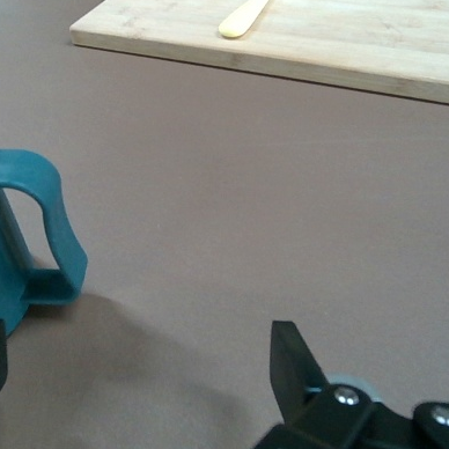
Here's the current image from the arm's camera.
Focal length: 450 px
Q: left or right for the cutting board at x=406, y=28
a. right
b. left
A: a
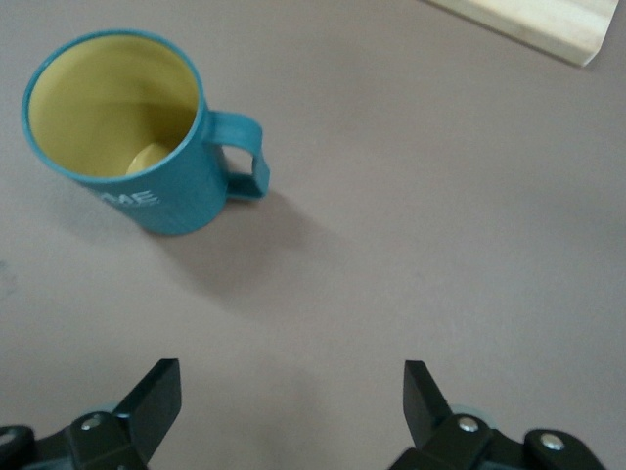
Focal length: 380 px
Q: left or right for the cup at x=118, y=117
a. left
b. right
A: a
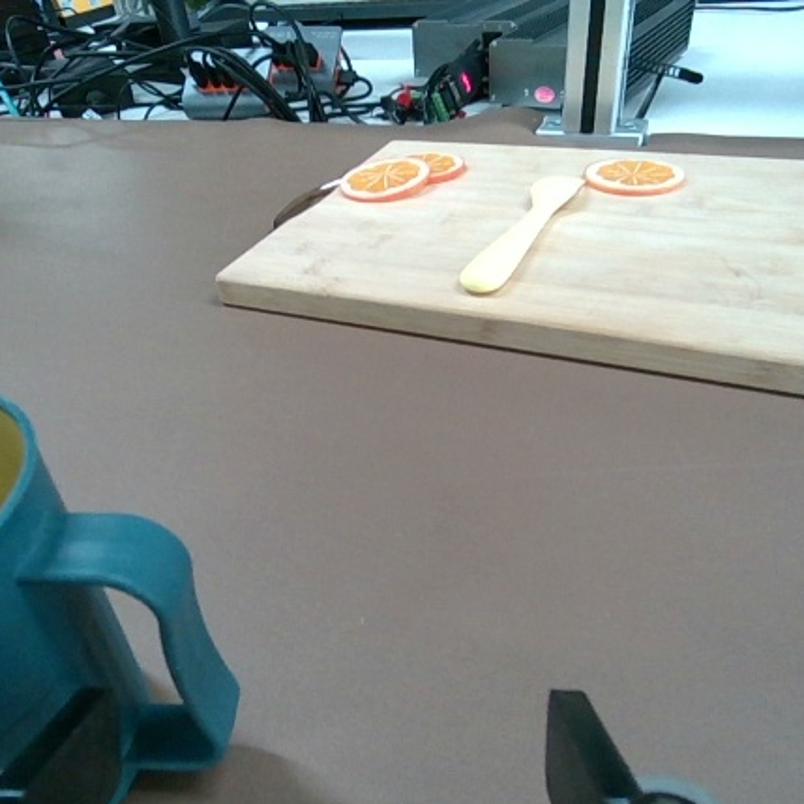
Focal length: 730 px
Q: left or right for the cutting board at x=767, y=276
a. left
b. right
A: b
